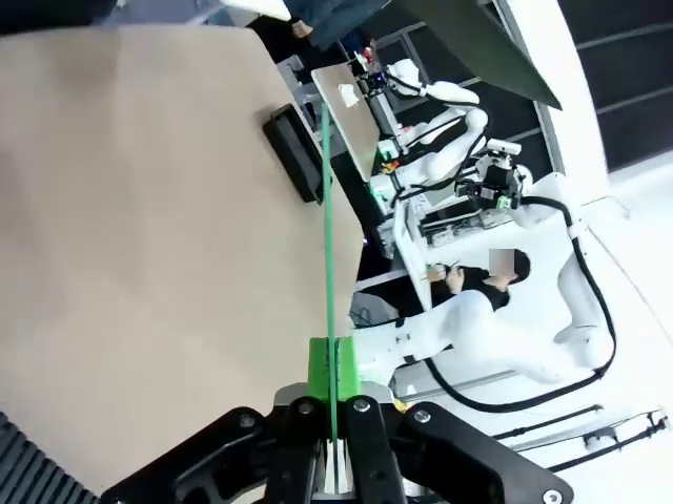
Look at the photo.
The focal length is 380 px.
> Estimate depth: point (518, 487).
roughly 0.08 m
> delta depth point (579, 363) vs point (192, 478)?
roughly 0.70 m
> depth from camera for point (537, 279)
roughly 3.90 m
